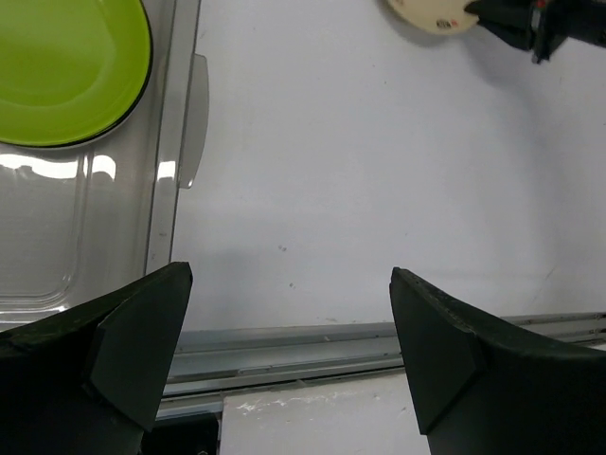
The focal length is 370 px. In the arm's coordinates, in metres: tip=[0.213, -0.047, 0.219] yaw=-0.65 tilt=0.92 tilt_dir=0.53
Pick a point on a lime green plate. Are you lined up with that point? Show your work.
Lime green plate: pixel (66, 66)
Spot straight below the gripper: (192, 237)
Error right in the image ≈ -0.094 m
Error up in the image ≈ 0.131 m
Image right, in the arm's axes = (cos(yaw), sin(yaw)) = (cos(-0.65), sin(-0.65)) = (0.796, -0.605)
Image up, in the arm's axes = (-sin(yaw), cos(yaw)) = (0.605, 0.796)
Move = error right × image right + error up × image up = -0.094 × (0.796, -0.605) + 0.131 × (0.605, 0.796) = (0.004, 0.161) m
Goal = tip + move = (0.213, -0.047) + (0.004, 0.161) = (0.217, 0.114) m
Distance to move = √(0.004² + 0.161²) = 0.161 m
Lined up (within 0.02 m)? 0.161 ≥ 0.02, so no
